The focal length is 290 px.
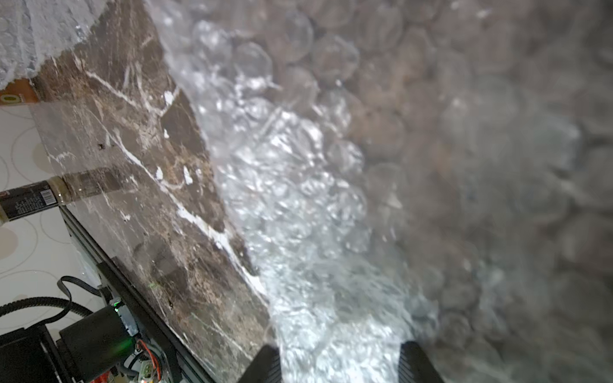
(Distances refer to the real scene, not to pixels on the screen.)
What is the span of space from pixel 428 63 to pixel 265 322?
0.475ft

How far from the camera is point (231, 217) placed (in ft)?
0.50

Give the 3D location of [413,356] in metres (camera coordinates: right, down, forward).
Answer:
(0.032, 0.045, 0.081)

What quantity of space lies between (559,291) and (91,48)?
0.898 ft

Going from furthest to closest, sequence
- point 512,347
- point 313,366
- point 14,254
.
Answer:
1. point 14,254
2. point 313,366
3. point 512,347

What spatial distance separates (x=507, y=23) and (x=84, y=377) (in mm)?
450

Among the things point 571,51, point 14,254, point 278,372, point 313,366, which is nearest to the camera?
point 571,51

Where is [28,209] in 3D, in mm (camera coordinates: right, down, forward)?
(-364, 22, 429)

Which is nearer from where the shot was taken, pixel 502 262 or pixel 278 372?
pixel 502 262

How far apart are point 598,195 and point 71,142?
1.412ft

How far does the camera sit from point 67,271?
61.1 cm

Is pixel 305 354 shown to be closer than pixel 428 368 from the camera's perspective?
No

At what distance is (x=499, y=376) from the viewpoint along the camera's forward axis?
7.5 centimetres

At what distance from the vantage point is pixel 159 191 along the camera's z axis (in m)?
0.21

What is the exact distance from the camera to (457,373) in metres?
0.09

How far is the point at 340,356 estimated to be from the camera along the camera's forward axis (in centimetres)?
12.9

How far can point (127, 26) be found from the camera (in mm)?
165

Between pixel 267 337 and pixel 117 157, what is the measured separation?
18.2cm

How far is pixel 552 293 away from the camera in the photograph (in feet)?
0.20

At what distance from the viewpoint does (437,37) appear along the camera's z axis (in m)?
0.06

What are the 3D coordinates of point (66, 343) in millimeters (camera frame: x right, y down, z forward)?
(-251, 150, 337)

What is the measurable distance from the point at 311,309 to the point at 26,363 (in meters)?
0.34
